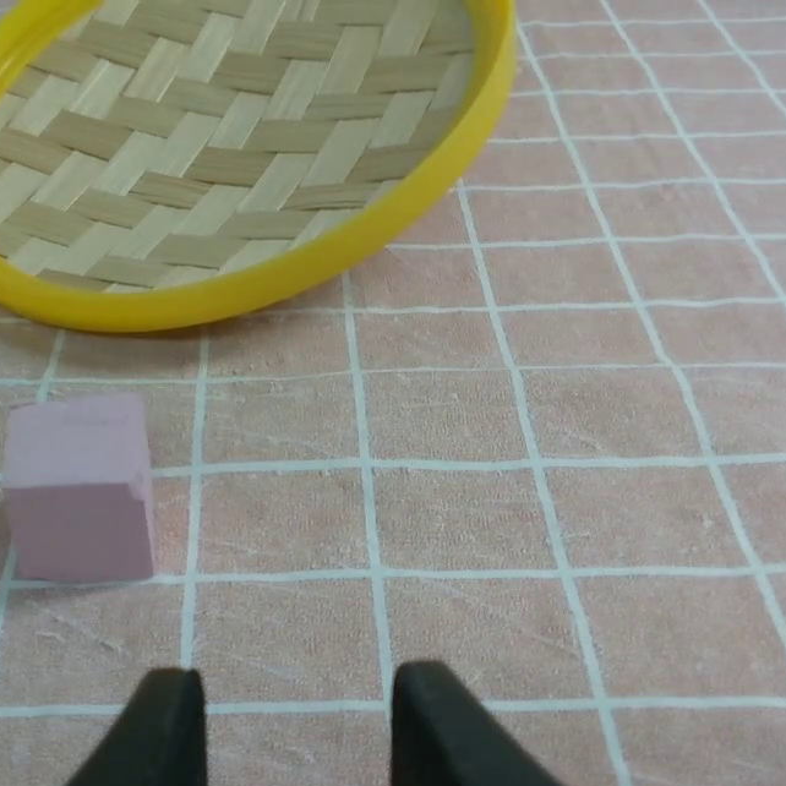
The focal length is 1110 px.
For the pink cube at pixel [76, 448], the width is 3.5 cm.
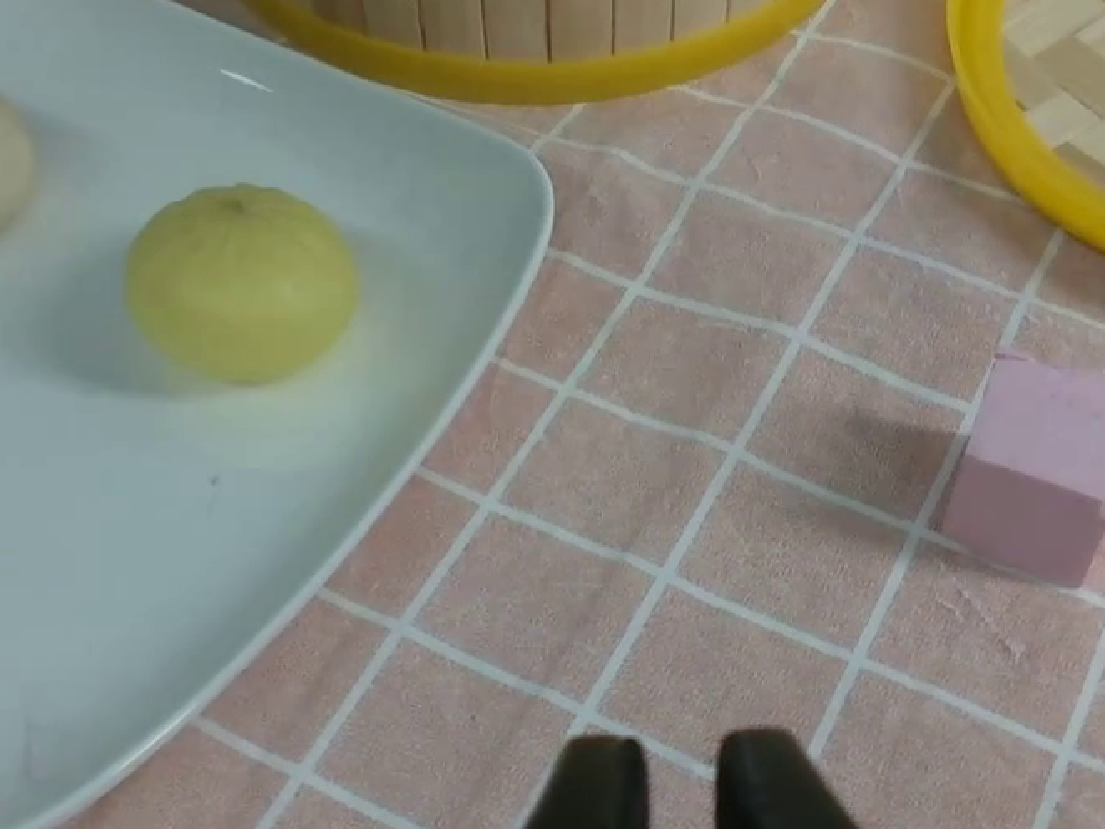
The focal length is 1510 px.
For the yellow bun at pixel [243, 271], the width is 5.2 cm.
